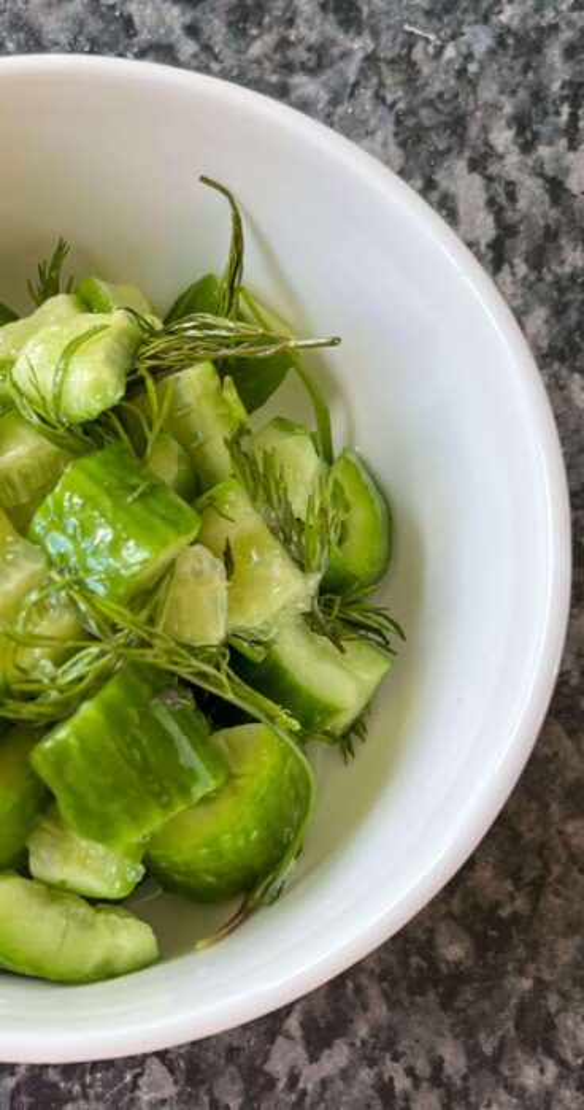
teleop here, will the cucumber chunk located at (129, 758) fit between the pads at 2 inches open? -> yep
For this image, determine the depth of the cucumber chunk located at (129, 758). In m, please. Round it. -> 0.31 meters
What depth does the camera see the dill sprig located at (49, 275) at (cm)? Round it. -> 35 centimeters
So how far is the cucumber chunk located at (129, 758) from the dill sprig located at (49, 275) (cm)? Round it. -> 9 centimeters
